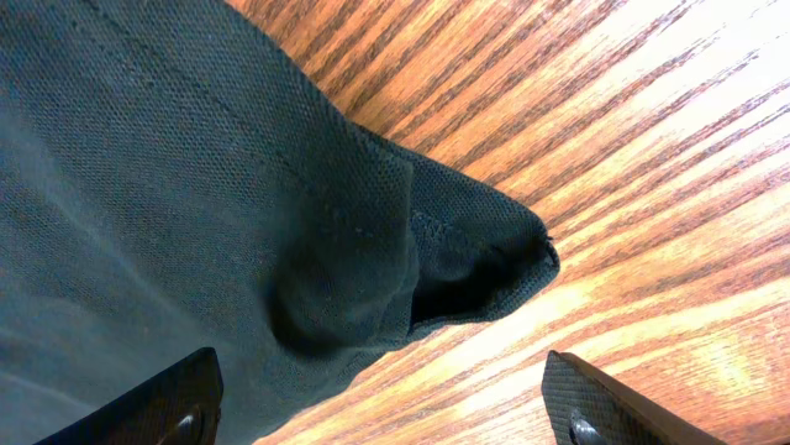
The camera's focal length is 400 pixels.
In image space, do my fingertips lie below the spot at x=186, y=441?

no

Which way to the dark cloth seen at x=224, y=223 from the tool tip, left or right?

left

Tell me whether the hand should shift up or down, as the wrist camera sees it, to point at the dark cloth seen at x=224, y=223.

up

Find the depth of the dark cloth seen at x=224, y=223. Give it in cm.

9

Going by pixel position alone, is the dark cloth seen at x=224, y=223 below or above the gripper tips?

above

